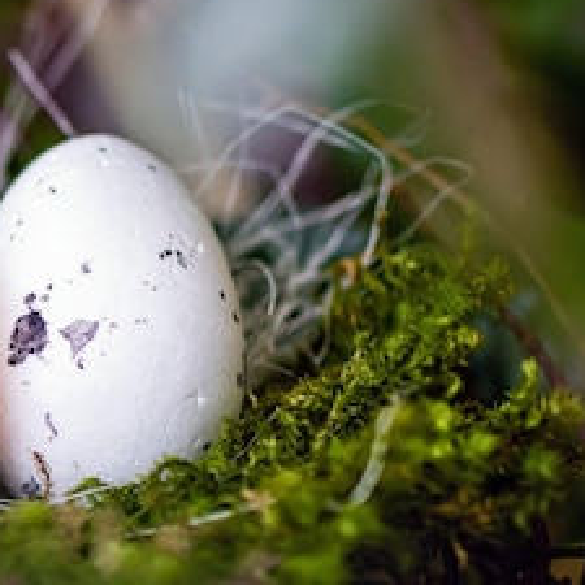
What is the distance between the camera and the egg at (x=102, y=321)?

Roughly 0.241 metres.

